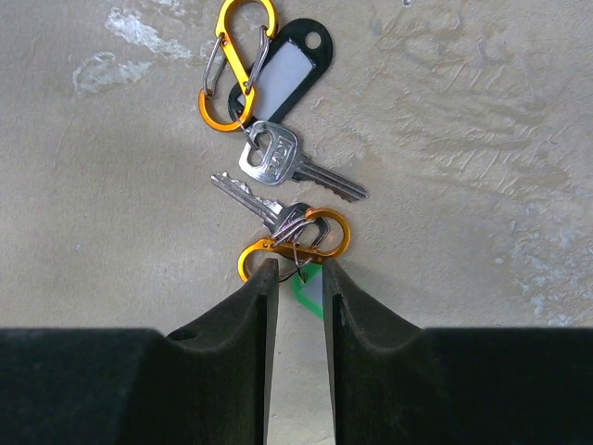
Q1. Tell me how far the end effector's fingertips are from the silver key located at (x=284, y=161). Measure in millimetres.
A1. I'd put it at 43 millimeters.

Q2. Would the gripper have to move left or right to meet the orange carabiner located at (x=225, y=28)?
A2. Hmm, left.

Q3. Is the separation between the green tag and the tool tip below 38 millimeters?
A3. Yes

